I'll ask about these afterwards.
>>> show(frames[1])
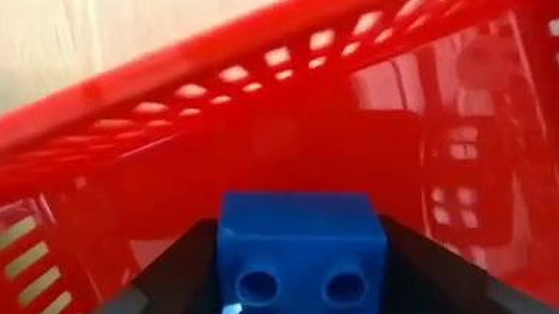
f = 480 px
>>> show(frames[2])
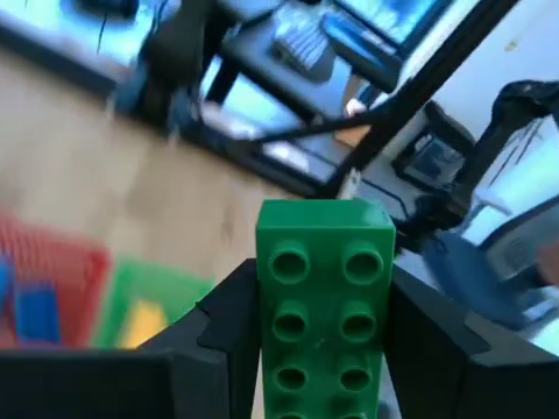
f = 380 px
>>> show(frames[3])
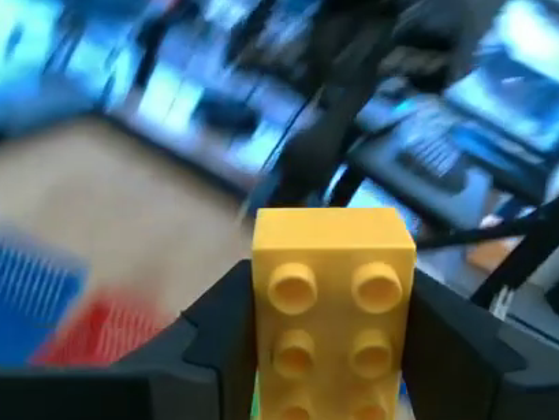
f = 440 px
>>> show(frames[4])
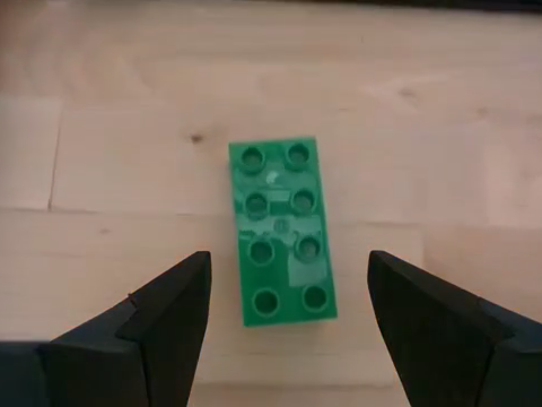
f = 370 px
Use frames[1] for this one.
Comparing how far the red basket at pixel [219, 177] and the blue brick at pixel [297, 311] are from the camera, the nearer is the blue brick.
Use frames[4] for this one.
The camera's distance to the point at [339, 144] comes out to 16.1 cm.
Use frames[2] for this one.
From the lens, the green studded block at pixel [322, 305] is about 8.9 cm away.
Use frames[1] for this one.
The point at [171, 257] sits 8.2 cm from the camera.
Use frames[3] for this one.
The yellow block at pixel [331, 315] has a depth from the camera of 8.8 cm.
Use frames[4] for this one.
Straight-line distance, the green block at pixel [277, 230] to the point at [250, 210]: 1.2 cm.
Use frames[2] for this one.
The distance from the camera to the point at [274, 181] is 73.1 cm.
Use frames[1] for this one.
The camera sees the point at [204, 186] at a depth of 13.7 cm.
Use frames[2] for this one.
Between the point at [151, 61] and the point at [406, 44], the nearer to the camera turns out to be the point at [151, 61].
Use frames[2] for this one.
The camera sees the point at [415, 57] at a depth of 308.4 cm.
